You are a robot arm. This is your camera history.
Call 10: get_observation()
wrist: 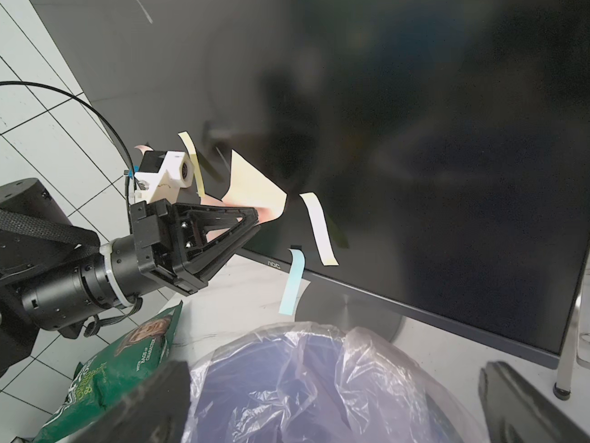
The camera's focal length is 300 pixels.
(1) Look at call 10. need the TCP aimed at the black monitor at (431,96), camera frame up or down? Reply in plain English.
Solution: In the picture, up.
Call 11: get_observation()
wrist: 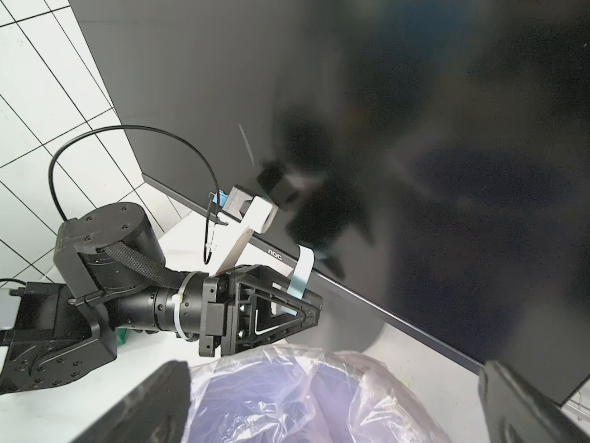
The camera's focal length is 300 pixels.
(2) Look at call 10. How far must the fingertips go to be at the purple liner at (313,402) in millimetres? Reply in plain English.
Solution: About 154mm from the purple liner at (313,402).
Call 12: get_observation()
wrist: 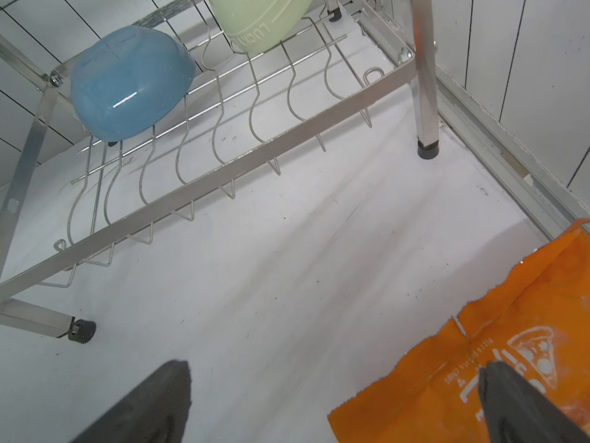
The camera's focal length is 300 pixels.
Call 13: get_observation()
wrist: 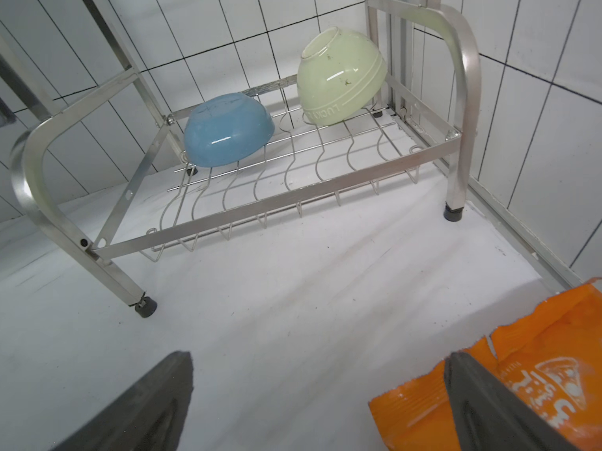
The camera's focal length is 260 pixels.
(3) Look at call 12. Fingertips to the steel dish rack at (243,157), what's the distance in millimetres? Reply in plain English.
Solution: The gap is 125mm.
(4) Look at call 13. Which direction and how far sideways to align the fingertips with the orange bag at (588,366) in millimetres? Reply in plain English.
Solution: 140mm to the right to line up with the orange bag at (588,366).
